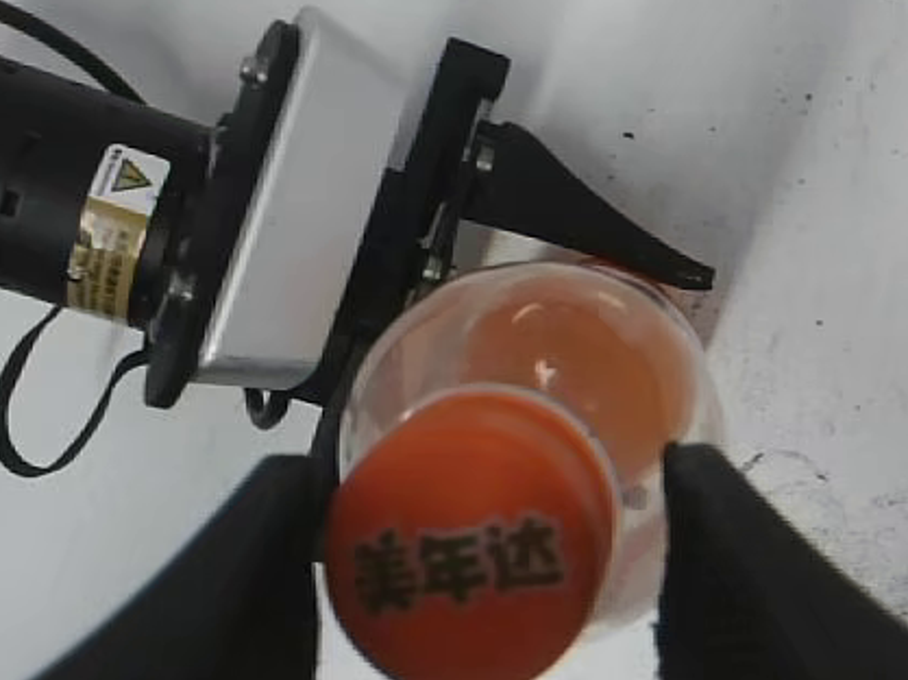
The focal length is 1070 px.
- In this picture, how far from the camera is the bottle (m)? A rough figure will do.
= 0.12
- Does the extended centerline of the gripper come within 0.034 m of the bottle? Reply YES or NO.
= YES
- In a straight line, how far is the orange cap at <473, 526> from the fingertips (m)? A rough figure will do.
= 0.01
